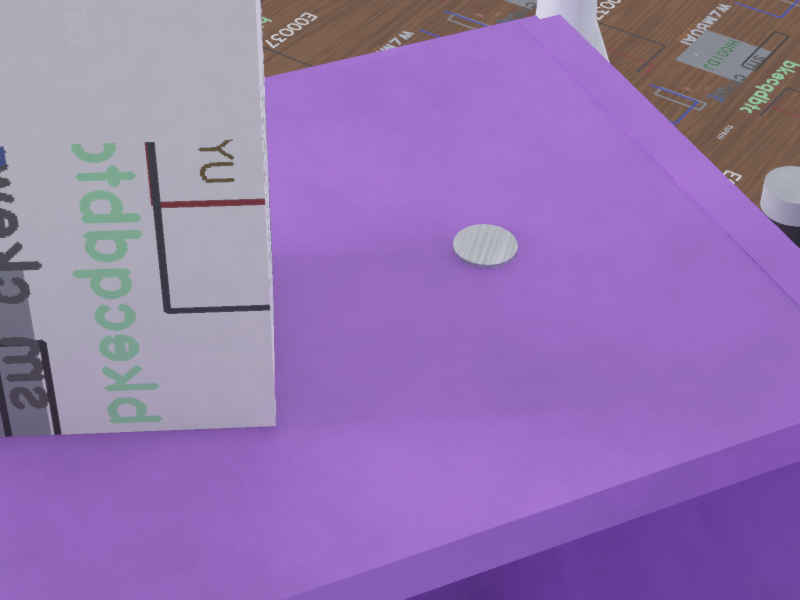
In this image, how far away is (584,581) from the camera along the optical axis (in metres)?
0.659

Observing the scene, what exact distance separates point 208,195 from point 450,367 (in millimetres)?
98

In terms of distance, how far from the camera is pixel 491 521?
1.314 feet

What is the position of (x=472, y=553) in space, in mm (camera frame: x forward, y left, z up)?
(402, -18, -62)

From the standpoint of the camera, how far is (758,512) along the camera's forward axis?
0.515 meters

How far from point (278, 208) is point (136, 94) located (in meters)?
0.142

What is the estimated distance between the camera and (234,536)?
39.6cm

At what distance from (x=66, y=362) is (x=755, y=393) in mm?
180

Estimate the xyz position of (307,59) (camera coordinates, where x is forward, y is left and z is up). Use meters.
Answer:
(2.328, 0.131, 0.340)

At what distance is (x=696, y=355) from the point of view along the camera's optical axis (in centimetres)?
44.8

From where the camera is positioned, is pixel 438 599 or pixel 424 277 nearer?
pixel 424 277

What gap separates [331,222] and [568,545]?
230 mm

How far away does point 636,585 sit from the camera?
61.4 cm

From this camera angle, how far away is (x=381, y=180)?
0.507 meters

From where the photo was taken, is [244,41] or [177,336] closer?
[244,41]

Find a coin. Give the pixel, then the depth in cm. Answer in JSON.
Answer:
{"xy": [485, 246], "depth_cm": 47.9}

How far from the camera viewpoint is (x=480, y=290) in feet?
1.533

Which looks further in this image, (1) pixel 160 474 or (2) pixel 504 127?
(2) pixel 504 127
